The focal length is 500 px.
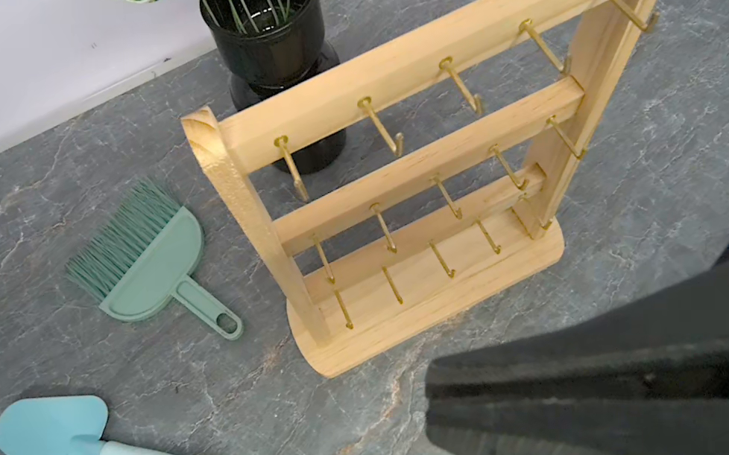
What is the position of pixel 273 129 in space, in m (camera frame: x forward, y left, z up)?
(0.212, 0.039, 0.039)

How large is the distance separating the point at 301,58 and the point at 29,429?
1.249ft

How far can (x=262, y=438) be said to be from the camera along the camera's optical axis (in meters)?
0.417

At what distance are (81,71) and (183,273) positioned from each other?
0.294 meters

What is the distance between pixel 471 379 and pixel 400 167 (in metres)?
0.195

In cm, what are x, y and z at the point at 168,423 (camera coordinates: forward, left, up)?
(42.9, 17.1, -16.0)

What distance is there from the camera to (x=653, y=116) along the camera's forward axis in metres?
0.510

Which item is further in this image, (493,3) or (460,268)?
(460,268)

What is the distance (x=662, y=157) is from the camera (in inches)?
19.31

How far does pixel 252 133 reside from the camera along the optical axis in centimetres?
21.0

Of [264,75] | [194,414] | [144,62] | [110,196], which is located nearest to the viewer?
[264,75]

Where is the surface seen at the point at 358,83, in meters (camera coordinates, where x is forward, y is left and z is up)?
(0.217, 0.003, 0.058)

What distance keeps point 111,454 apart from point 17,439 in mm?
95

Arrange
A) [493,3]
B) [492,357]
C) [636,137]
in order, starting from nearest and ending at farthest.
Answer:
[492,357]
[493,3]
[636,137]

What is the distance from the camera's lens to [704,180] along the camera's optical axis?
0.476 m

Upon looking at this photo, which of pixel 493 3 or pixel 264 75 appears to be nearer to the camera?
pixel 493 3

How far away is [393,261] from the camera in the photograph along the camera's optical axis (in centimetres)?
38.4

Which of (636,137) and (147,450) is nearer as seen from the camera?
(147,450)

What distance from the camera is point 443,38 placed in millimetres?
222

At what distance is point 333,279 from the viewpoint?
374 mm

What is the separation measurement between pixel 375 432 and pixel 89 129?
459mm

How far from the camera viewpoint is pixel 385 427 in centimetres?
41.3

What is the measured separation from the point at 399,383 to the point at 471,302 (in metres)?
0.090
